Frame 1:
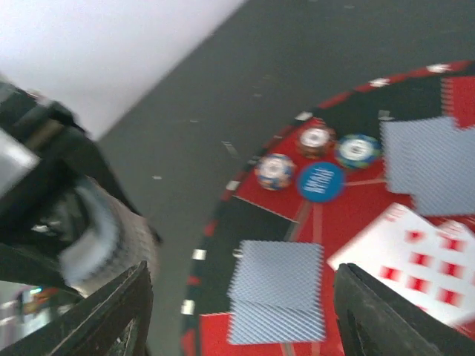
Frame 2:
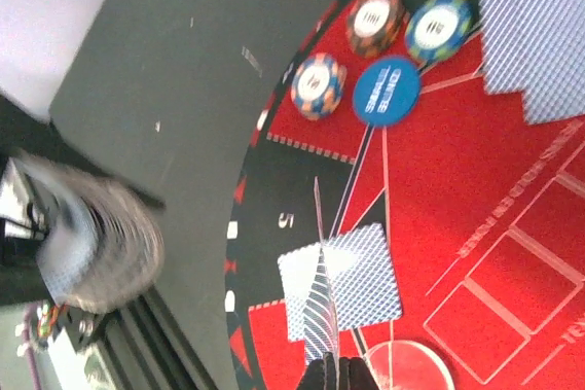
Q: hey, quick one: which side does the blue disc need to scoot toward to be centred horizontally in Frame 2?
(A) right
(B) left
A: B
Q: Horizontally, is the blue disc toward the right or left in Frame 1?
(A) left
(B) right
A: B
